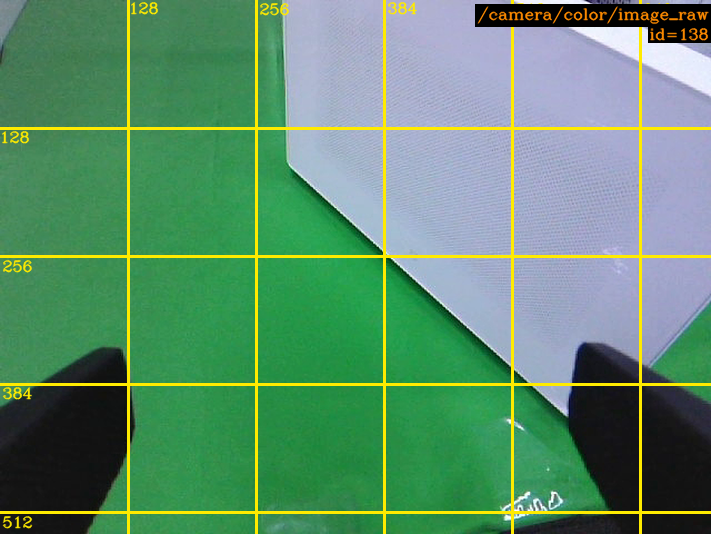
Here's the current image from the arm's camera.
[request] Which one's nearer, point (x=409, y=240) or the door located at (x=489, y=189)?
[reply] The door located at (x=489, y=189).
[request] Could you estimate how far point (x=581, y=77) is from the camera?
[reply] 10.1 in.
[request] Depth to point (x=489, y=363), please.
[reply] 16.2 in.
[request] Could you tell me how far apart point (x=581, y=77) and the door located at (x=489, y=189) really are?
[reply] 3.3 in.
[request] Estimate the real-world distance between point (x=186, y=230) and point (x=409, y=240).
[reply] 6.2 in.
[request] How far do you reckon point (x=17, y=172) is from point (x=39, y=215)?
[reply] 1.9 in.
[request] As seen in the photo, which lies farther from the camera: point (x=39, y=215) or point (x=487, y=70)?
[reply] Point (x=39, y=215).
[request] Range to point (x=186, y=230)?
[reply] 18.3 in.
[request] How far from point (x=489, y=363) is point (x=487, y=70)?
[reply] 7.4 in.
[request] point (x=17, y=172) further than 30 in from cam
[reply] No.
